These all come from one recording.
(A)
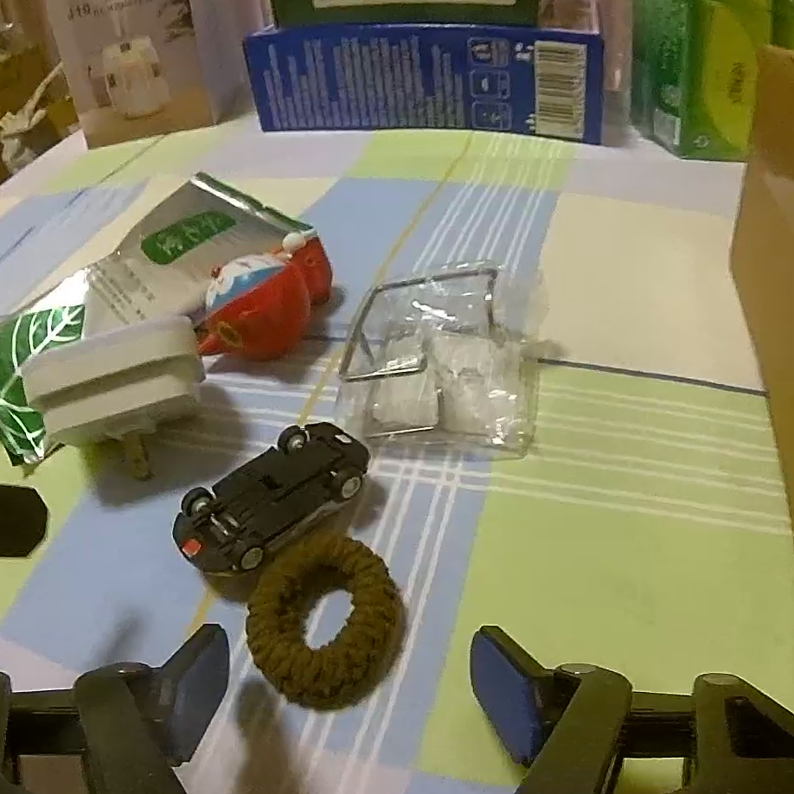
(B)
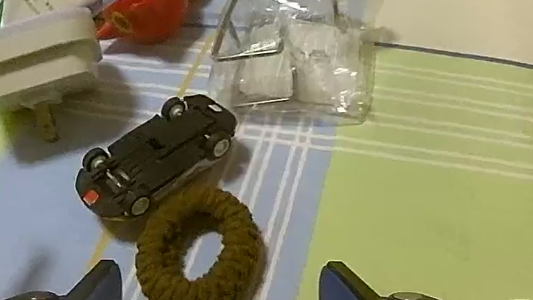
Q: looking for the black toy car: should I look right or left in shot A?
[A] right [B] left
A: [B] left
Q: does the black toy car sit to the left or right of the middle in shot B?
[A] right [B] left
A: [B] left
